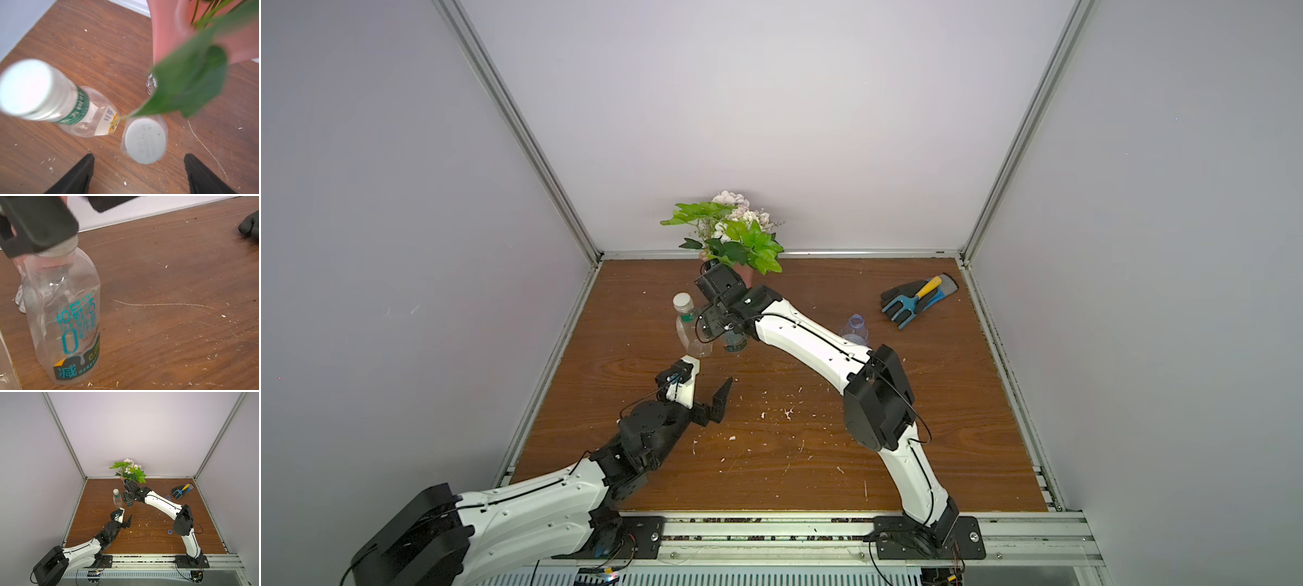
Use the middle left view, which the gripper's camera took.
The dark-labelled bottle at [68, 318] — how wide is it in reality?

Probably around 6.9 centimeters.

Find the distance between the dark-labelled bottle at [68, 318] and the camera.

The dark-labelled bottle at [68, 318] sits about 23.3 centimeters away.

